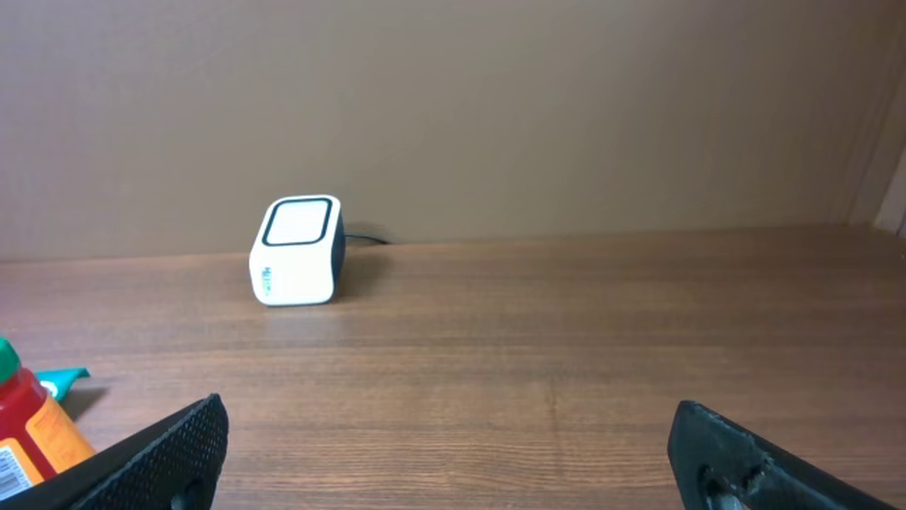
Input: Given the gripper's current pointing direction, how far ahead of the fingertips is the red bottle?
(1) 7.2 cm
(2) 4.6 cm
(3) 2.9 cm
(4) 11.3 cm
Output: 1
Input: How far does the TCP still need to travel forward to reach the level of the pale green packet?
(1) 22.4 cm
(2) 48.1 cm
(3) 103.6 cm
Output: 1
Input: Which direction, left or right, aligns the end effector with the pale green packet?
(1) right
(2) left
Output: 2
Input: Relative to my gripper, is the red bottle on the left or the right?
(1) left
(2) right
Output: 1
